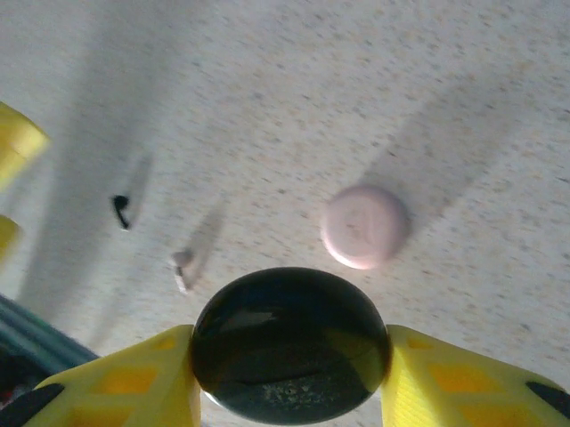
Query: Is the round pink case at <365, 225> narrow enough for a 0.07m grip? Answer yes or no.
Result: yes
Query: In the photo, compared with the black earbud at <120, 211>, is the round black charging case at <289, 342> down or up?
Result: down
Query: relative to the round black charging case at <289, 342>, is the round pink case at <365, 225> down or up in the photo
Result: up
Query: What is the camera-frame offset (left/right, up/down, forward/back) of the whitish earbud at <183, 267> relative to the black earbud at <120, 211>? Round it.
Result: 0.07m to the right, 0.05m down, 0.04m back
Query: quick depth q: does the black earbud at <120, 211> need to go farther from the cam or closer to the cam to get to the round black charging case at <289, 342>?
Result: closer
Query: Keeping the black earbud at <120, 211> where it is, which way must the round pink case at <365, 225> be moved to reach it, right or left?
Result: left
